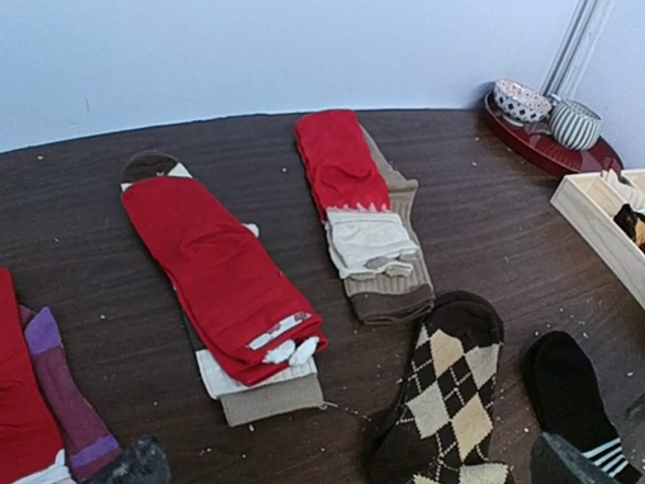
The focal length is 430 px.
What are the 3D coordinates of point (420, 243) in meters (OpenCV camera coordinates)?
(0.103, 0.002, 0.441)

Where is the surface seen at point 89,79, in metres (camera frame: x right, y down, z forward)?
(-0.289, -0.200, 0.448)

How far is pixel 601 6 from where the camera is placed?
65.5cm

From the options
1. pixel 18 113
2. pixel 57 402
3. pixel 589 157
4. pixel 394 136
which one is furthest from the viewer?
pixel 589 157

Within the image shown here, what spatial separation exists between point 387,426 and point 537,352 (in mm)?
163

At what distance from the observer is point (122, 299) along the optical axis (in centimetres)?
33.3

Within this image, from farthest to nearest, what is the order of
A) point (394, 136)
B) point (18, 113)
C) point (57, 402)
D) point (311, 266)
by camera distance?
1. point (394, 136)
2. point (18, 113)
3. point (311, 266)
4. point (57, 402)

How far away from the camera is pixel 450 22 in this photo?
23.85 inches

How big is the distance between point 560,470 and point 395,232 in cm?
34.6

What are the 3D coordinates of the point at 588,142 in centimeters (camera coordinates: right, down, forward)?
(49.0, -18.7, 66.8)

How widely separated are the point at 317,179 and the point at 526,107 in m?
0.442

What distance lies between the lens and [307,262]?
39.7 centimetres

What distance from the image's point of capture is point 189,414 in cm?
27.5

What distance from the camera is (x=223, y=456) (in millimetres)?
258

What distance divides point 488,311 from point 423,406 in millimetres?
108

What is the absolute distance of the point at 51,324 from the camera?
0.283 meters

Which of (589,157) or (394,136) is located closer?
(394,136)

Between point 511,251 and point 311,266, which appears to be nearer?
point 311,266

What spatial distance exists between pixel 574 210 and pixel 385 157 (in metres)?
0.274

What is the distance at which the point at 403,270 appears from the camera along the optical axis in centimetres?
39.0

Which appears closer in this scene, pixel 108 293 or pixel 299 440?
pixel 299 440

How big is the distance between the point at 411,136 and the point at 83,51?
0.464 m

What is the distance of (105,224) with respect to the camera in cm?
38.9
